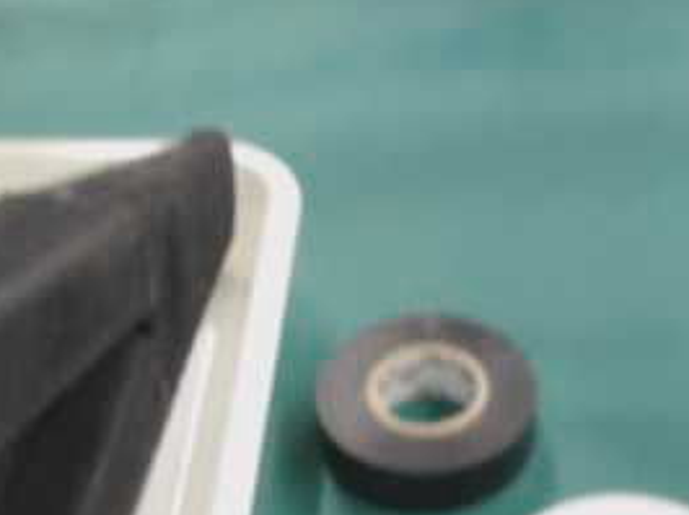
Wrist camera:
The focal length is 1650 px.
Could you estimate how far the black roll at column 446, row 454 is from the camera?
479 mm
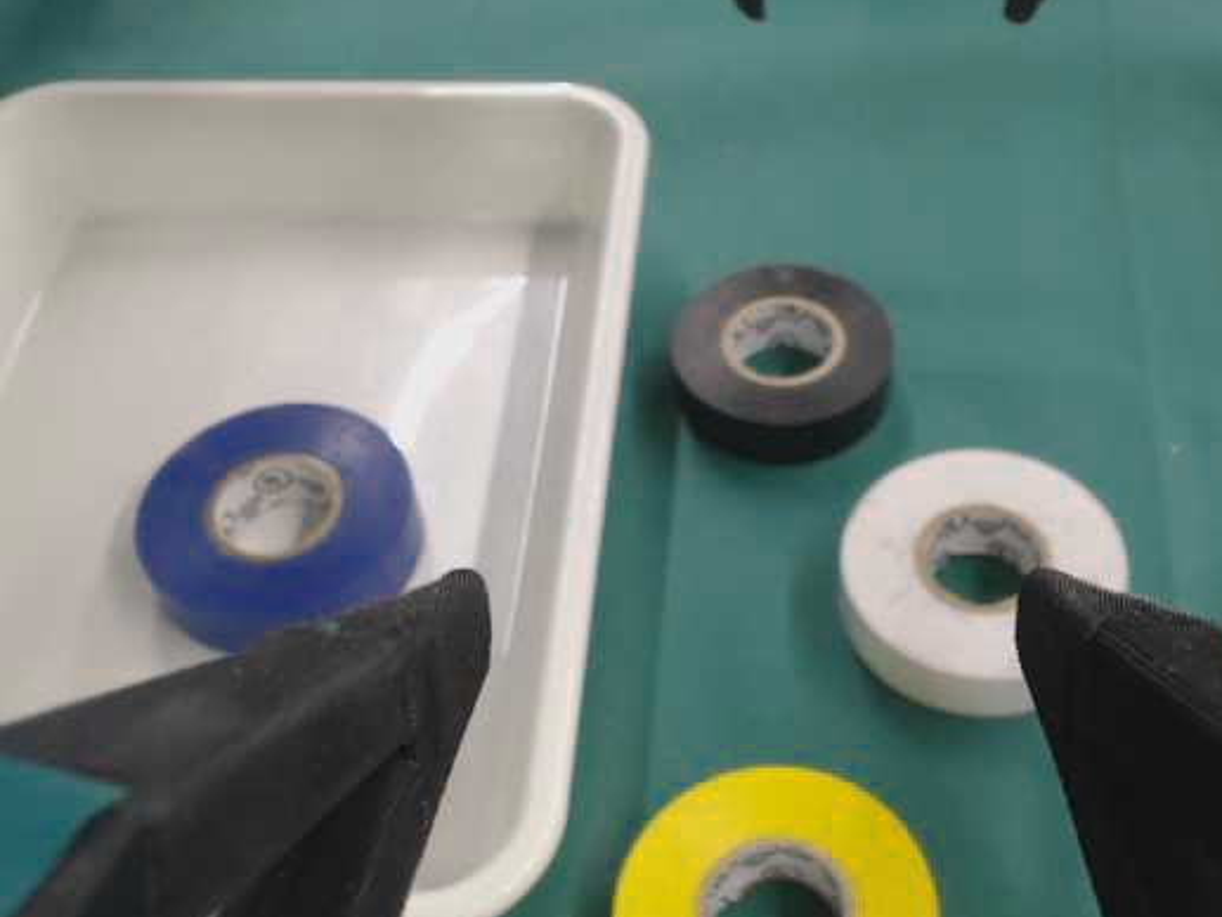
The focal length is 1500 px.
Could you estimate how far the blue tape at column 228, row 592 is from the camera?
394 mm
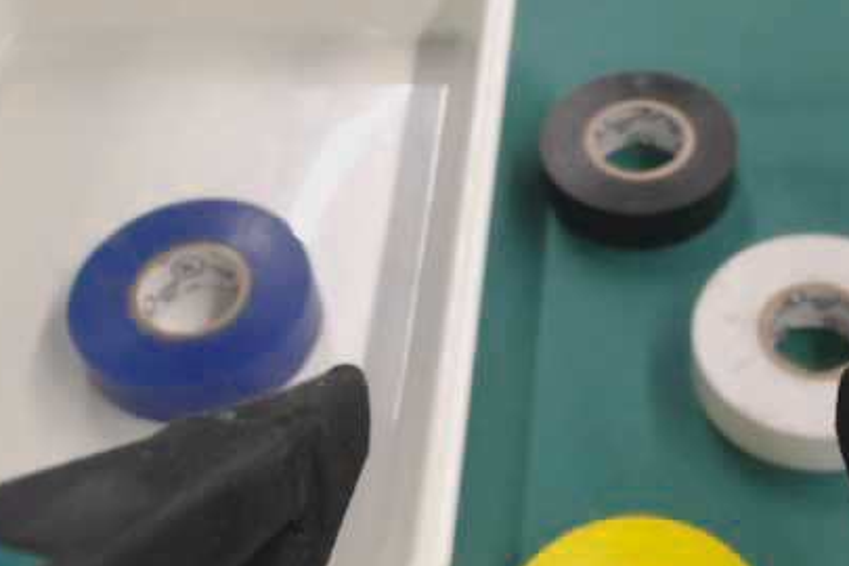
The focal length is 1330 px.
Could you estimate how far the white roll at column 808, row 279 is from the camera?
412 mm
